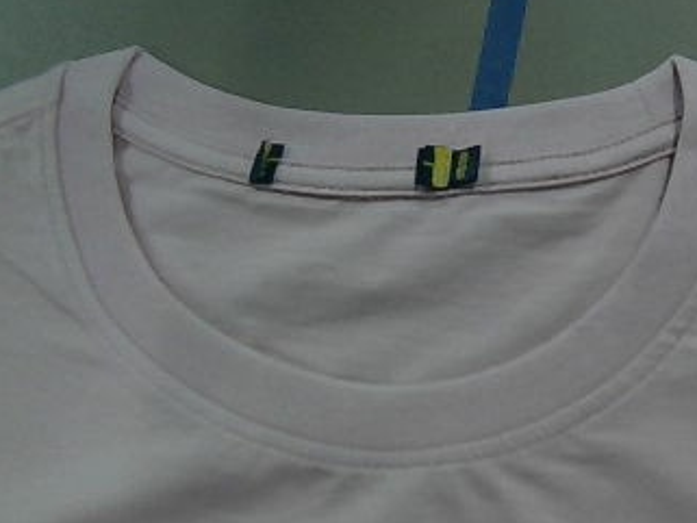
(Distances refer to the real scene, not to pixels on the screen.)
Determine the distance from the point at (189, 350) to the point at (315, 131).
6.8 centimetres.
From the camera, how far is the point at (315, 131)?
27.9 centimetres.
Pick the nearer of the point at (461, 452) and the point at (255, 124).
The point at (461, 452).
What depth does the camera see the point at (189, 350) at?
26.6 centimetres.
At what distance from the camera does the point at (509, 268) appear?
24.9 centimetres.
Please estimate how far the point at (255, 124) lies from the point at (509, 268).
8.5 centimetres.
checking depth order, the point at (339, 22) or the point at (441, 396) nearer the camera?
The point at (441, 396).
